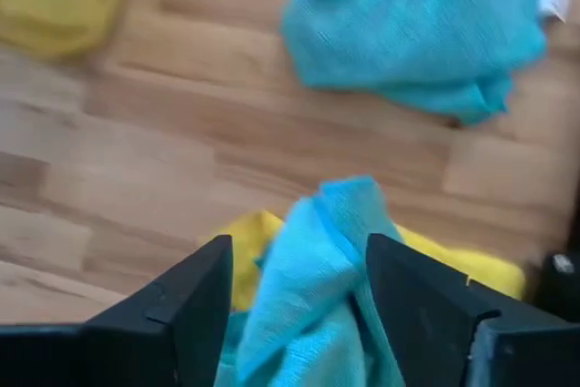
the teal towel at pixel (427,47) offset from gripper (L/R)	right: 92 millimetres
left or right from the jaws to the yellow towel at pixel (253,231)	left
the yellow towel at pixel (253,231) ahead of fingertips along the gripper's pointing direction	143 millimetres
the teal towel at pixel (427,47) distance along gripper axis	158 millimetres
fingers-to-teal towel at pixel (427,47) vertical offset, tool frame	up: 60 millimetres
